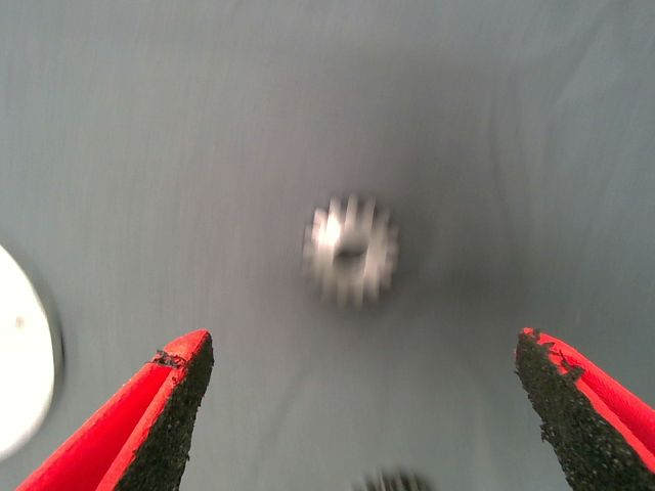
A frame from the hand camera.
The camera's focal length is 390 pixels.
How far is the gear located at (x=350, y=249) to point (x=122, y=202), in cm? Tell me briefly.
Straight-line distance, the gear located at (x=350, y=249) to point (x=122, y=202): 11.8 cm.
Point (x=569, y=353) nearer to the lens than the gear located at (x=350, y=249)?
Yes
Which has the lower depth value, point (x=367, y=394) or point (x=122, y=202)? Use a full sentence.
Of point (x=367, y=394) and point (x=122, y=202), nearest the camera position is point (x=122, y=202).
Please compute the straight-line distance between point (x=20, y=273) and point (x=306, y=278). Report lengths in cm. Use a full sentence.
The real-world distance between point (x=20, y=273) and point (x=306, y=278) is approximately 14.3 cm.
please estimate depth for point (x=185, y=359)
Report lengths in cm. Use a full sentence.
The depth of point (x=185, y=359) is 8.2 cm.
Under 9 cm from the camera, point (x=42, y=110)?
No
